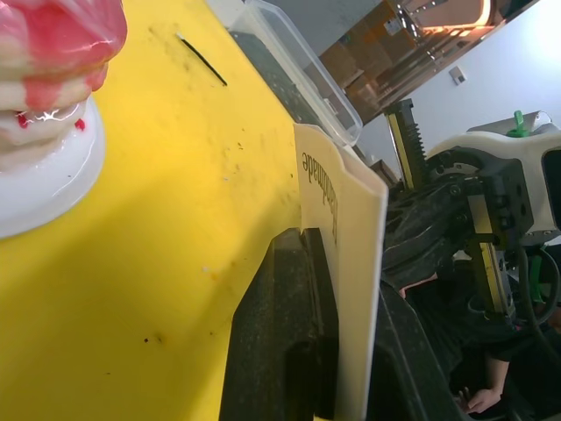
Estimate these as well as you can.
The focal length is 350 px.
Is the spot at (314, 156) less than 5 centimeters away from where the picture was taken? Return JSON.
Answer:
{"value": false}
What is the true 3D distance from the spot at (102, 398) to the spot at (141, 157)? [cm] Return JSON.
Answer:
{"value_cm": 11.1}
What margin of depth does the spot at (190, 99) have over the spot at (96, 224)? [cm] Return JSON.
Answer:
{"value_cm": 10.2}
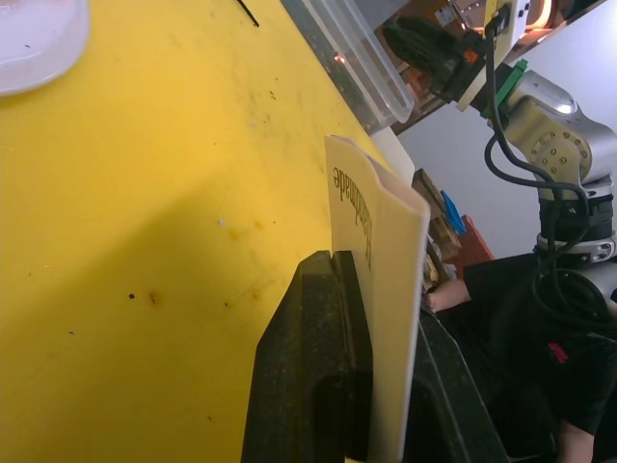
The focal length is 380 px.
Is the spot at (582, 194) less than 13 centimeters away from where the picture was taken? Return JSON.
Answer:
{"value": false}
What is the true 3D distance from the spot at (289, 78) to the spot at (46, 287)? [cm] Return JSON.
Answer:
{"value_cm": 22.5}
